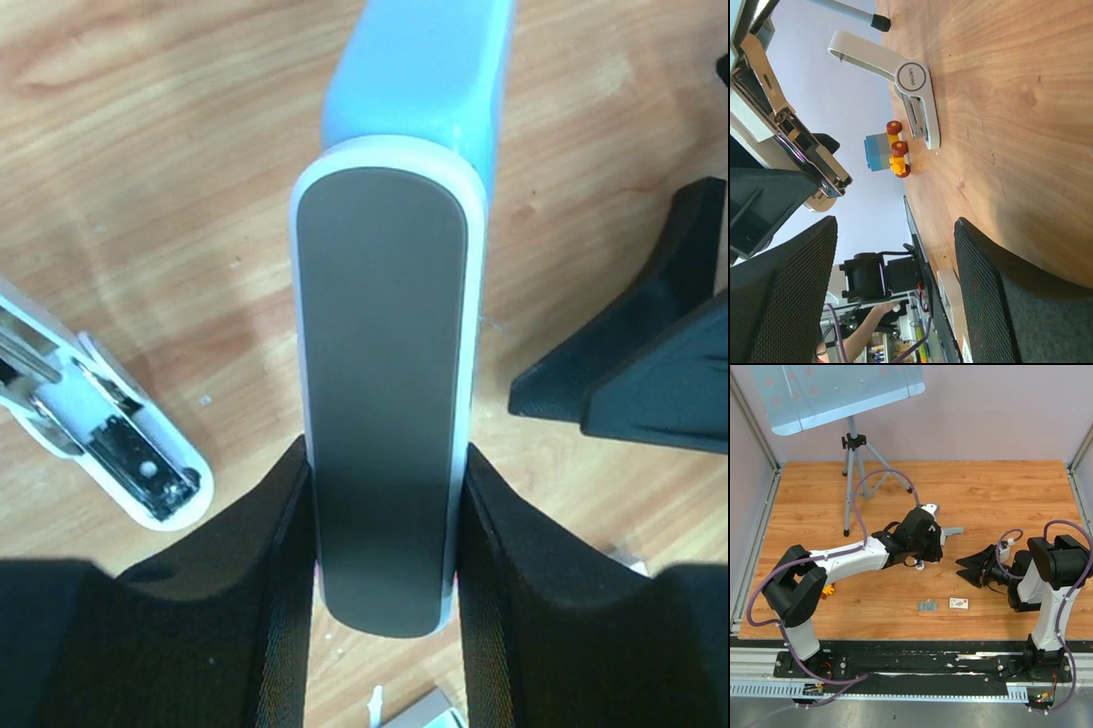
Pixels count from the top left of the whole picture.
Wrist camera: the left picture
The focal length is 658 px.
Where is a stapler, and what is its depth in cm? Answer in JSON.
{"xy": [390, 380], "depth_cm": 10.0}
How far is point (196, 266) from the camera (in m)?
0.206
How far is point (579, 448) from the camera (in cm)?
26.4
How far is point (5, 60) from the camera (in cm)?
18.3
